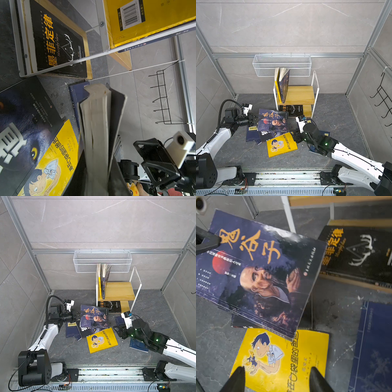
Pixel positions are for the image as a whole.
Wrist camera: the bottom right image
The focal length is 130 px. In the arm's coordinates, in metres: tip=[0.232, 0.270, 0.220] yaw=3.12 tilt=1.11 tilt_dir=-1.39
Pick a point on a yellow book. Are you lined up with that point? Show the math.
Yellow book: at (286, 362)
Spot straight below the gripper: (314, 385)
Offset right in the image ≈ -0.052 m
Offset up in the image ≈ 0.040 m
Image right, in the arm's axes = (cos(yaw), sin(yaw)) = (cos(3.12), sin(3.12)) = (-1.000, 0.022)
Image up, in the arm's axes = (-sin(yaw), cos(yaw)) = (-0.022, -1.000)
Move = offset right * image right + offset up * image up = -0.052 * (-1.000, 0.022) + 0.040 * (-0.022, -1.000) = (0.051, -0.041) m
New position = tip + move = (0.232, 0.270) + (0.051, -0.041) = (0.283, 0.229) m
Length of the move = sqrt(0.051^2 + (-0.041)^2) = 0.065 m
Lined up (within 0.02 m)? 0.065 >= 0.02, so no
